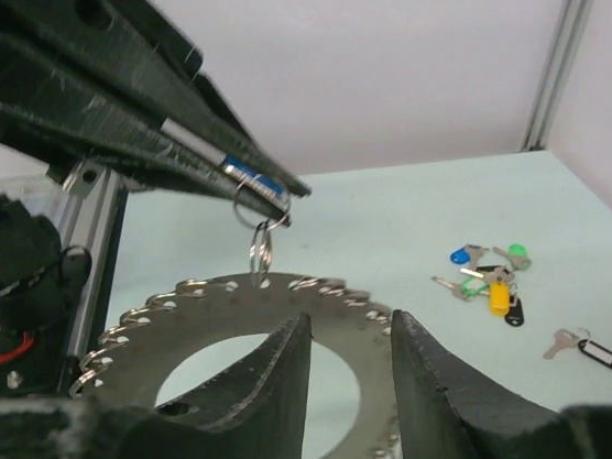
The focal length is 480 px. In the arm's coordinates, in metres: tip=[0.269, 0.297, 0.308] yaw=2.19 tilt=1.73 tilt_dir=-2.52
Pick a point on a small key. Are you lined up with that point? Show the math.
Small key: at (567, 340)
Going straight down, the gripper lands at: (341, 453)
Offset right in the picture ≈ 0.254 m
Offset up in the picture ≈ 0.236 m
Picture right, in the arm's axes = (cos(yaw), sin(yaw)) = (cos(2.19), sin(2.19)) = (-0.580, 0.814)
Picture up, in the arm's axes = (-sin(yaw), cos(yaw)) = (-0.814, -0.580)
Move = offset right × picture right + offset up × picture up = 0.254 × (-0.580, 0.814) + 0.236 × (-0.814, -0.580) = (-0.339, 0.070) m
Target = tip + move = (0.269, 0.297) + (-0.339, 0.070) = (-0.070, 0.367) m
Distance to move = √((-0.339)² + 0.070²) = 0.346 m
Lined up (within 0.02 m)? 0.346 ≥ 0.02, so no
